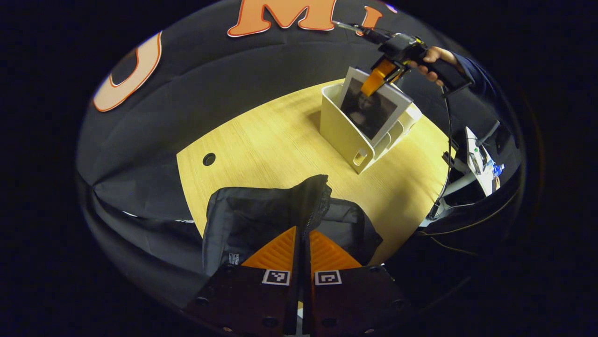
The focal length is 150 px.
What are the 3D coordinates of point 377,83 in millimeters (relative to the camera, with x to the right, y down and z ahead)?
(159, -202, 217)

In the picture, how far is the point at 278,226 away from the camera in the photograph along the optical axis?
0.335 m

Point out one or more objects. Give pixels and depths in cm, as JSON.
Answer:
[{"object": "black schoolbag", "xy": [261, 215], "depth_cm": 34.1}, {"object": "wooden table", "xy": [275, 140], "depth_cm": 50.1}]

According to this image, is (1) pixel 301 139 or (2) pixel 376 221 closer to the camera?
(2) pixel 376 221

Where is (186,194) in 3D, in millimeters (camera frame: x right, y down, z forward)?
(-397, 90, 417)

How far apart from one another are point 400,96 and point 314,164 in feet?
1.076

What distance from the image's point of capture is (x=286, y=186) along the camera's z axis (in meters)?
0.429

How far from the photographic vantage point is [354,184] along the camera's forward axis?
433mm

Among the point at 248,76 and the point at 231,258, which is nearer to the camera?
the point at 231,258

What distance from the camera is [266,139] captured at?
50.3 centimetres

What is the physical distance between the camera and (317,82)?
2.005 ft

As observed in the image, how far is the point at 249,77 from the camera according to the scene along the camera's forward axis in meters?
0.394

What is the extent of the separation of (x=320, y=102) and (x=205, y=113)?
47.0 centimetres

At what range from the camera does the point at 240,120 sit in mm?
547

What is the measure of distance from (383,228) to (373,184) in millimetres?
162

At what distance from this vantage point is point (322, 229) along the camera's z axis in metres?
0.351

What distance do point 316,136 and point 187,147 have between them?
537mm

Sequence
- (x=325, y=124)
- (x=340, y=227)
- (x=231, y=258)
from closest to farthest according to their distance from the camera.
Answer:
(x=231, y=258) → (x=340, y=227) → (x=325, y=124)
